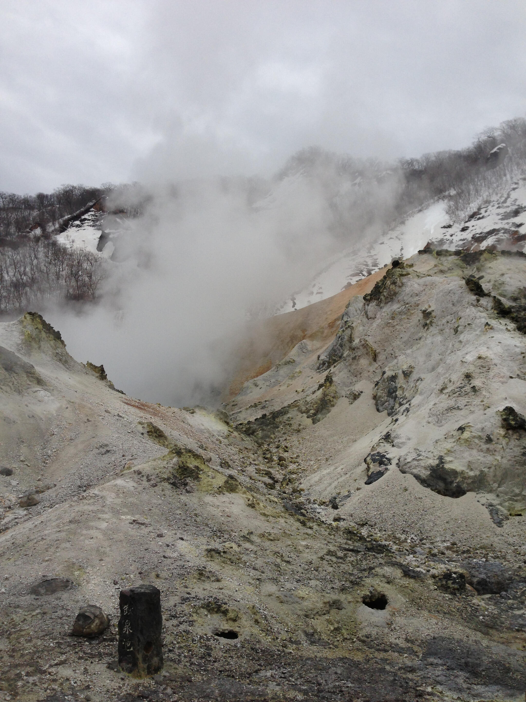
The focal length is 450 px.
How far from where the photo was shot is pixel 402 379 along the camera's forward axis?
25906 mm

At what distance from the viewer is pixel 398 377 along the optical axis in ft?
86.5

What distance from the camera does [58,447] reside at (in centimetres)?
1739

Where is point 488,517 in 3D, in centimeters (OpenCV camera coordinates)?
(709, 522, 1420)

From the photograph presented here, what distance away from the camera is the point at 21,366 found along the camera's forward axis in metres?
20.6

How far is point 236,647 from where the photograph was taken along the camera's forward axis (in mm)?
7484

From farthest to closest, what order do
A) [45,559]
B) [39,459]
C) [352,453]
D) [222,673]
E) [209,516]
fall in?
[352,453] > [39,459] > [209,516] > [45,559] > [222,673]

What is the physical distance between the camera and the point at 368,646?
8.20 m

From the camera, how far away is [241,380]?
2445 inches

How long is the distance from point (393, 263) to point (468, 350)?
17.1 m

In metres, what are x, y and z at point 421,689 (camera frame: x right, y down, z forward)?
(2.37, 5.05, 6.74)

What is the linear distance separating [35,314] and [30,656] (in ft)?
80.4

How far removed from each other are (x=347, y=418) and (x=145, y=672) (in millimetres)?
23699

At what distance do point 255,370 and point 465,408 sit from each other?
4593cm

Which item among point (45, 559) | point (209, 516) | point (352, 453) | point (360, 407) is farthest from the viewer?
point (360, 407)

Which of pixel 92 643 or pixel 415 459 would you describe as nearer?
pixel 92 643

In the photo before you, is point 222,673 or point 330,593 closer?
point 222,673

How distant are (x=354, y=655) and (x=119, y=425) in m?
15.5

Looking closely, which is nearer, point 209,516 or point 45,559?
point 45,559

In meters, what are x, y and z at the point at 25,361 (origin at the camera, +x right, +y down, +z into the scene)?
(-11.40, 0.48, 21.61)

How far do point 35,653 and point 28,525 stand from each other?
6.00 metres

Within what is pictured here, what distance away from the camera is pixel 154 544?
1083 cm

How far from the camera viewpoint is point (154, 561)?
32.8 ft
